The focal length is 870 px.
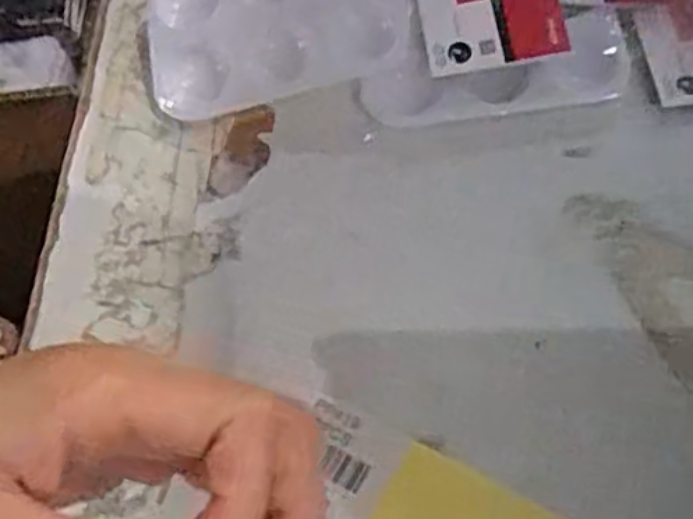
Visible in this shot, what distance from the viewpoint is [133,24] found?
461 millimetres

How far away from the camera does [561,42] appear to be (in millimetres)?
380

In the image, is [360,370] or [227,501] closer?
[227,501]

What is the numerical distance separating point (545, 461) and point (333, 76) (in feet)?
0.644

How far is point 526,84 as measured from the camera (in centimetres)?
38.2

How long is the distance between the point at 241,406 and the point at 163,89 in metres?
0.256

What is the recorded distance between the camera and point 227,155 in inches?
15.94

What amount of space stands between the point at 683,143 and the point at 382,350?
161 millimetres

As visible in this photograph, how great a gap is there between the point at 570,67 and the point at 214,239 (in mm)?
176

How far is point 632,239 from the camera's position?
351mm

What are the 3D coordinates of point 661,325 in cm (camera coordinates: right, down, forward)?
(12.3, 2.6, 33.1)

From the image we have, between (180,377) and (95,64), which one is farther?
(95,64)

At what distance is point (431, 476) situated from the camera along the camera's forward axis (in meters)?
0.319

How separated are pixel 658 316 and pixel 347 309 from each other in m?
0.123

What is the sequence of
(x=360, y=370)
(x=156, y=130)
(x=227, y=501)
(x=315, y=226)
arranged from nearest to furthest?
(x=227, y=501)
(x=360, y=370)
(x=315, y=226)
(x=156, y=130)

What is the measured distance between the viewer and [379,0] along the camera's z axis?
15.75 inches

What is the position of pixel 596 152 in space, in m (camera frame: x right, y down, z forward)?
(0.109, -0.047, 0.372)

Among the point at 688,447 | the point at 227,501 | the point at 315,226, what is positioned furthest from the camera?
the point at 315,226

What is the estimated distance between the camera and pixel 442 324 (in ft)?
1.131

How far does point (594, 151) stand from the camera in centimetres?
37.2

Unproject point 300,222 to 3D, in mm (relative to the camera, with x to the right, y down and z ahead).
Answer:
(-19, -16, 378)

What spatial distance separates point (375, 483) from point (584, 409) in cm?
8.2

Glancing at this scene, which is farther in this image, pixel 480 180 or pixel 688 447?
pixel 480 180
